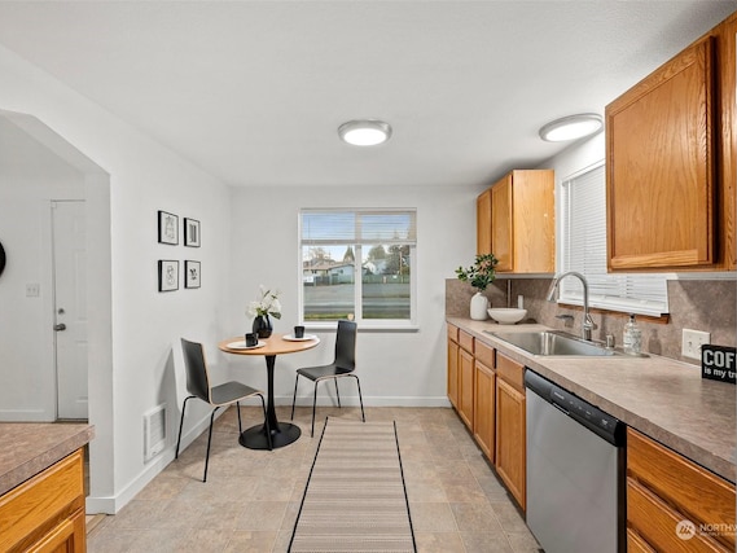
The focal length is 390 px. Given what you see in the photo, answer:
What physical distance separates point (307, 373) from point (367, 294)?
3.78 feet

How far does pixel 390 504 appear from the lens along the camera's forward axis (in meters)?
2.28

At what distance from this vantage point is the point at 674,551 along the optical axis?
1.09 metres

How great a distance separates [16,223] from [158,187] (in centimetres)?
183

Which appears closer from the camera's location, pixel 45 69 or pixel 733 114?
pixel 733 114

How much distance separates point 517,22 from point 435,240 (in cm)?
269

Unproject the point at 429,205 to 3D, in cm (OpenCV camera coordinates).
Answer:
(63, -74, 404)

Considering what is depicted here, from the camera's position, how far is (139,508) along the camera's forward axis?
222cm

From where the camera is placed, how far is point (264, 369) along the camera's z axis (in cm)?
400

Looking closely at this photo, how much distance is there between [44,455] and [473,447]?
281cm

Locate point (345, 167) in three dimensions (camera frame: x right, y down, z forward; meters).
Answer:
(-0.21, -0.95, 3.36)

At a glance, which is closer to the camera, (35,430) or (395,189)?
(35,430)

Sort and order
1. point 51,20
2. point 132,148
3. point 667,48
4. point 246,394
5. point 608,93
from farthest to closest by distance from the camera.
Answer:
point 246,394 > point 132,148 > point 608,93 > point 667,48 > point 51,20

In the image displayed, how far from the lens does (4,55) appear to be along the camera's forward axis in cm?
153

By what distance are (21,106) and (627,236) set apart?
269cm

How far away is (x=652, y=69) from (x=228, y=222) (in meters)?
3.55

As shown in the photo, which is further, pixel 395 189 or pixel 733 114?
pixel 395 189

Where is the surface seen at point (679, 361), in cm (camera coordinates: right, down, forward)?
(151, 42, 192)

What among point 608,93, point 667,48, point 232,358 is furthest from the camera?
point 232,358

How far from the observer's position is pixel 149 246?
8.41 ft

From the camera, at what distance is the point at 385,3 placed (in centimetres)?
131

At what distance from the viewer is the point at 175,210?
9.61 ft

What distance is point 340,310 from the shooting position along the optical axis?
4203 millimetres
